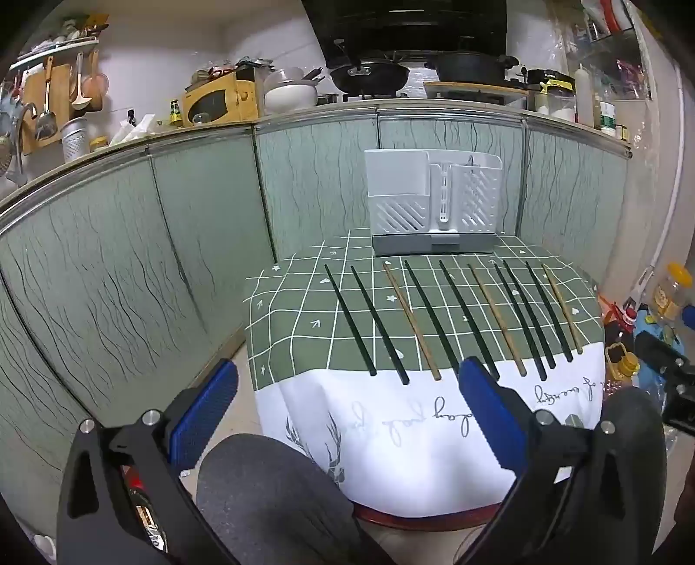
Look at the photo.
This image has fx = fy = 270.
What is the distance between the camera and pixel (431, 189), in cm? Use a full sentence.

The depth of pixel (431, 189) is 41.3 cm.

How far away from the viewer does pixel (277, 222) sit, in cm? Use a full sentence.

The depth of pixel (277, 222) is 99.1 cm.

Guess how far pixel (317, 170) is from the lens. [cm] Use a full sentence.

Measured from the camera, pixel (317, 170) is 83.1 cm away.

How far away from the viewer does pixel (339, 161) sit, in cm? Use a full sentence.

From where the picture was taken, pixel (339, 161) is about 79.3 cm away.

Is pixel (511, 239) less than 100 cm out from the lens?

Yes.

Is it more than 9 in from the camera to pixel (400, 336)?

Yes.

